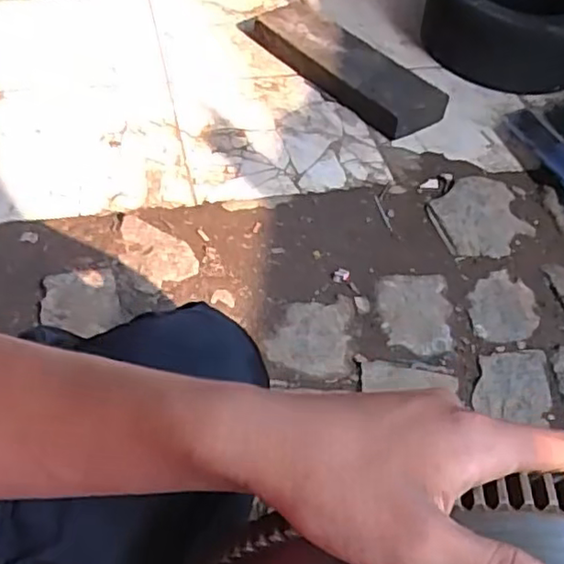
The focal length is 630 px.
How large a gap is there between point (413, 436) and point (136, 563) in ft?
0.770

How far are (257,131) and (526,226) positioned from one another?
57.7 centimetres

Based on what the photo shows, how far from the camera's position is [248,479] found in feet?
0.780

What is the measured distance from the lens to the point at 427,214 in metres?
1.226

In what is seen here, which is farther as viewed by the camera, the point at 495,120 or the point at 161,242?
the point at 495,120

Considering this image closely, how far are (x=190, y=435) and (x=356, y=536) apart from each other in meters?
0.074

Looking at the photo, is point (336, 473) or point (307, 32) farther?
point (307, 32)

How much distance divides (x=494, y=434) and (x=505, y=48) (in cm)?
141.3

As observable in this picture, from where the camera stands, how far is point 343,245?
1.154 m

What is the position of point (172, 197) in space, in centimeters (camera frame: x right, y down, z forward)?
(-20.6, -15.8, 120.8)

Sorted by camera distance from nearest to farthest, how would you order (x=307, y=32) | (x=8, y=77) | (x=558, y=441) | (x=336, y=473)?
(x=336, y=473), (x=558, y=441), (x=8, y=77), (x=307, y=32)

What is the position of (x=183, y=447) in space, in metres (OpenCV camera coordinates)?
(-0.039, 0.065, 0.246)

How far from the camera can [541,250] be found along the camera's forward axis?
116.3 centimetres

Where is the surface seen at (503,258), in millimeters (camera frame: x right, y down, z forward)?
(403, -42, 1149)

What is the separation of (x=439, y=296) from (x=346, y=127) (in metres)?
0.499

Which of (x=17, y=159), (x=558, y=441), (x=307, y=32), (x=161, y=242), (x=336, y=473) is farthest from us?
(x=307, y=32)

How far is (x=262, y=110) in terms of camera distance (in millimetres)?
1401

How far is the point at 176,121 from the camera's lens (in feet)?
4.412

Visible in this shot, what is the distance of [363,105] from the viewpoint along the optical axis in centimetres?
139.7

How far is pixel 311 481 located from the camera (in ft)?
0.742

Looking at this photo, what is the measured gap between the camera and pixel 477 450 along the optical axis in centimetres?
23.9

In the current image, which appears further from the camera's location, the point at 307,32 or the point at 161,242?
the point at 307,32

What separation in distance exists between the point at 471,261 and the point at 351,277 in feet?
0.746
